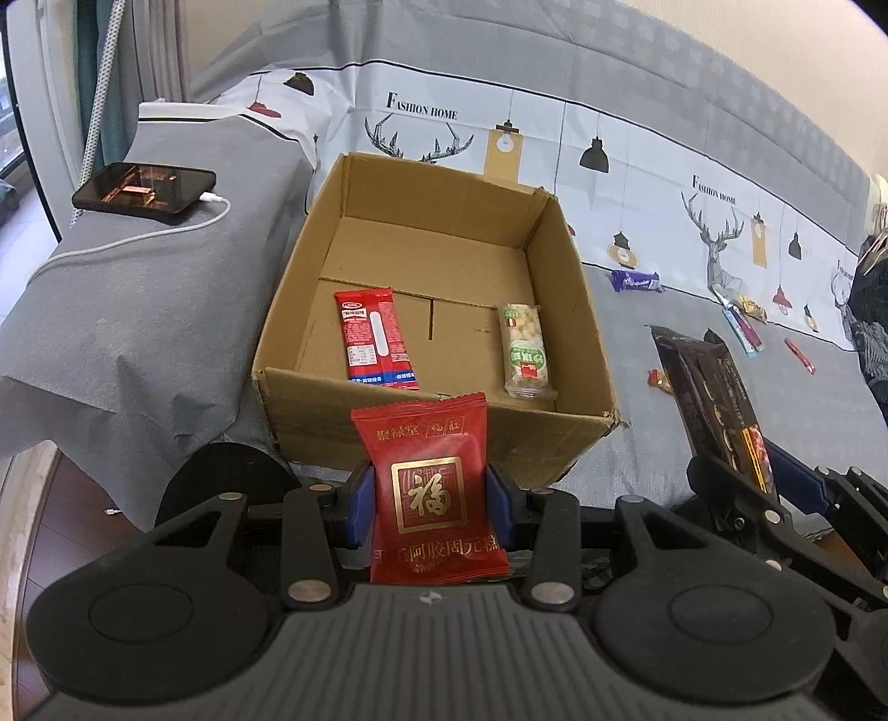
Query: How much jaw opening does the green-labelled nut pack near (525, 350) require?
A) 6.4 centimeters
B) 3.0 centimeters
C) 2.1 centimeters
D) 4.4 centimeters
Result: D
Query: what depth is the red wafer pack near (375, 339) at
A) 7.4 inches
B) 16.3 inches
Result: B
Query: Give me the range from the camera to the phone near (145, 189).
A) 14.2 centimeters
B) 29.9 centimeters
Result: B
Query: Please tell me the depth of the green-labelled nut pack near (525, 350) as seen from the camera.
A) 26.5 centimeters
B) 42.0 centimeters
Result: B
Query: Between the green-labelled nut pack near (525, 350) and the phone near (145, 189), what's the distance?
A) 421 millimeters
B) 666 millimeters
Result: A
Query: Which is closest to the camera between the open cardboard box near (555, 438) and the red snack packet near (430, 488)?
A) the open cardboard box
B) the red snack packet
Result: B
